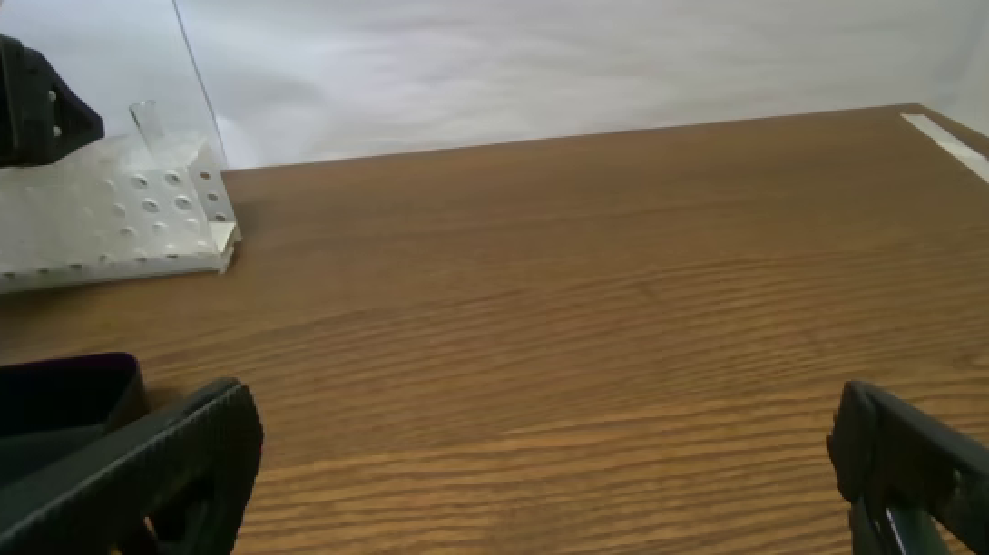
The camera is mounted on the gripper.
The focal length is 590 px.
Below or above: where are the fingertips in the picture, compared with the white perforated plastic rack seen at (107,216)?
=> below
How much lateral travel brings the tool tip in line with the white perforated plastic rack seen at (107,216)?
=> 32.8 centimetres to the left
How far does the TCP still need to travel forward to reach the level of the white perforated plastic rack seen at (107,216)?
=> 26.5 centimetres
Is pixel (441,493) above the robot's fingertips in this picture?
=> no
